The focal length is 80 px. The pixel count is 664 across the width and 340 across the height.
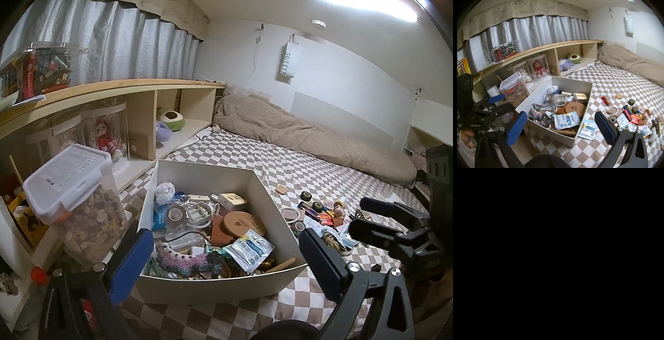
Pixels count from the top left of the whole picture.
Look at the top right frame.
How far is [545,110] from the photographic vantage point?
0.367m

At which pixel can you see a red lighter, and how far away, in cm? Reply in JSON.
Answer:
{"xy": [605, 100], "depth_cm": 44.3}

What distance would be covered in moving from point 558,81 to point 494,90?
1.444 feet

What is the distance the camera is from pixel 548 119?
0.307 metres

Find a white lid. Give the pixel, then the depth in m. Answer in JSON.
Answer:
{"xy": [511, 80], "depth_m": 0.340}

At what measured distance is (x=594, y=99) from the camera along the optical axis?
468 mm

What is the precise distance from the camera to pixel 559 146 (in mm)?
261

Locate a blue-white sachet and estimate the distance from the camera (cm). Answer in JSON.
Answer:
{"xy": [567, 120], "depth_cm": 29.3}

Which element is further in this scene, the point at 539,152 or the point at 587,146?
the point at 539,152

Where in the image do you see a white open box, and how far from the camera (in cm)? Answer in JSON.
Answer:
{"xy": [581, 98], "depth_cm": 40.4}

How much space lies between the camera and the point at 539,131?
306 millimetres

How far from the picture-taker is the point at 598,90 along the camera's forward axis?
1.750 feet

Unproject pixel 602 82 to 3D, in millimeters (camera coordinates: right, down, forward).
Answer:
(346, -51, 600)

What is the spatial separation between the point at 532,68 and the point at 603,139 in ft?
2.159

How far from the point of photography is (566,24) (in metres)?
0.824

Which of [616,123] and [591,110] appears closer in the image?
[616,123]

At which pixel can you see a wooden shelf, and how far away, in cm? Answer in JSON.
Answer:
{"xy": [547, 46], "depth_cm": 50.5}

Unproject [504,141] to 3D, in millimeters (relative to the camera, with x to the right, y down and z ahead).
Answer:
(-51, 48, 46)

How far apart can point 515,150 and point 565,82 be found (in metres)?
0.500

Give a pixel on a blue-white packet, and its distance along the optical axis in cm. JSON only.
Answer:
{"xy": [587, 127], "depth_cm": 30.6}

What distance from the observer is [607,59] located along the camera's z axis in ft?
2.826

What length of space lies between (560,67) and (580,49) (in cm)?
60.8

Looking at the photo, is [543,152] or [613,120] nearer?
[543,152]
